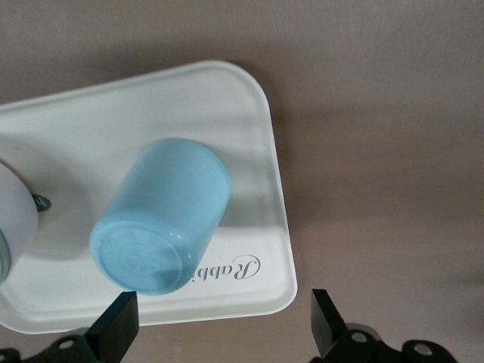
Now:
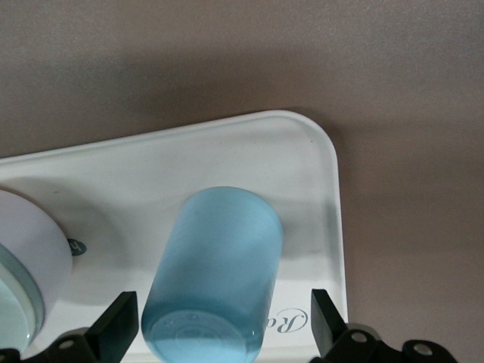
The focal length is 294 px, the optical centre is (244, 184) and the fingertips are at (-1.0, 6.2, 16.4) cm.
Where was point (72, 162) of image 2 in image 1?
[30, 117]
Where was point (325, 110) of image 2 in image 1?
[259, 62]
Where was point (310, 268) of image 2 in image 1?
[258, 216]
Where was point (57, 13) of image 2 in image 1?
out of view
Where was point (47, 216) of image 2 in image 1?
[10, 172]
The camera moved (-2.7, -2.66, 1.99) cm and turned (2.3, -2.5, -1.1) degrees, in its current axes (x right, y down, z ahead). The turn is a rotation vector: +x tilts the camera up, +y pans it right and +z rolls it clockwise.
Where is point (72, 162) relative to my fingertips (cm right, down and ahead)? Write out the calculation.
Same point in image 1: (30, 117)
Lens distortion: small
With the camera's turn undone = (30, 117) rotated by (-2.3, 2.5, 1.1) degrees = (52, 127)
Shift in y = 127 - 162 = -35 px
Pixels from centre = 127 - 184 = -57 px
Depth = (focal length * move down - pixels from centre * move ahead) / shift = (294 * (-2.66) - (-57) * 1.99) / (-35) = (-782.04 - (-113.43)) / (-35) = -668.61 / (-35) = 19.1 cm
Right of the camera = (x - centre x) * depth / focal length = (72 - 244) * 19.1 / 294 = -11.2 cm
Down from the camera = (y - centre y) * depth / focal length = (162 - 184) * 19.1 / 294 = -1.4 cm
Offset = (right, down, depth) - fingertips = (-11.2, -1.4, 19.1) - (-1.0, 6.2, 16.4) = (-10.2, -7.6, 2.7) cm
Between the fingers? no
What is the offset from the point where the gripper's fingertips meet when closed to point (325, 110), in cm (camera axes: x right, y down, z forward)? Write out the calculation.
Same point in image 1: (259, 62)
Lens distortion: small
With the camera's turn undone = (259, 62) rotated by (-2.3, 2.5, 1.1) degrees = (274, 76)
Shift in x = 274 - 325 = -51 px
Pixels from centre = 274 - 244 = 30 px
Depth = (focal length * move right - pixels from centre * move ahead) / shift = (294 * (-2.7) - 30 * 1.99) / (-51) = (-793.8 - 59.7) / (-51) = -853.5 / (-51) = 16.7 cm
Right of the camera = (x - centre x) * depth / focal length = (325 - 244) * 16.7 / 294 = 4.6 cm
Down from the camera = (y - centre y) * depth / focal length = (110 - 184) * 16.7 / 294 = -4.2 cm
Offset = (right, down, depth) - fingertips = (4.6, -4.2, 16.7) - (-1.0, 6.2, 16.4) = (5.6, -10.4, 0.3) cm
Between the fingers? no
